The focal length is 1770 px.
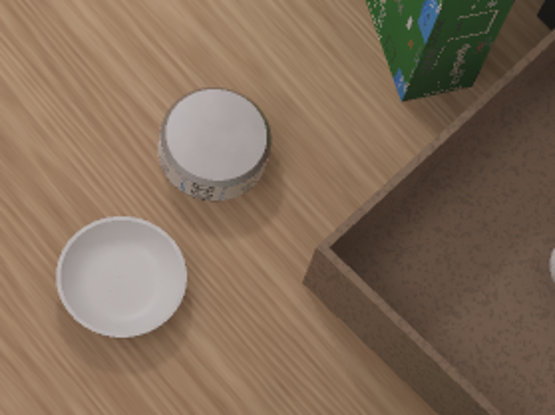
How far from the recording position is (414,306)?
4.453 ft

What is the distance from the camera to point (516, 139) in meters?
1.424

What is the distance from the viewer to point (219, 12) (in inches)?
56.65

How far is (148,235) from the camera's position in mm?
1343
